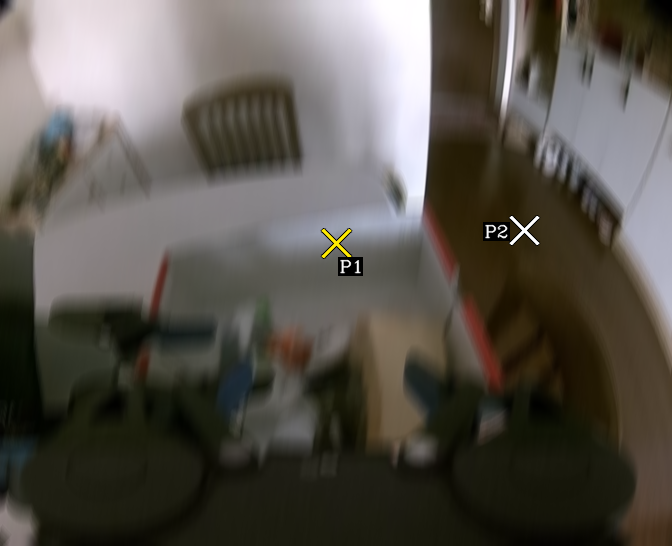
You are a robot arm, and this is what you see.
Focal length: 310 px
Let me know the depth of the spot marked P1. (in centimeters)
31.6 cm.
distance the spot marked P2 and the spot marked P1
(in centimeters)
147.5 cm.
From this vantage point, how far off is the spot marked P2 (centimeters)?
141.1 cm.
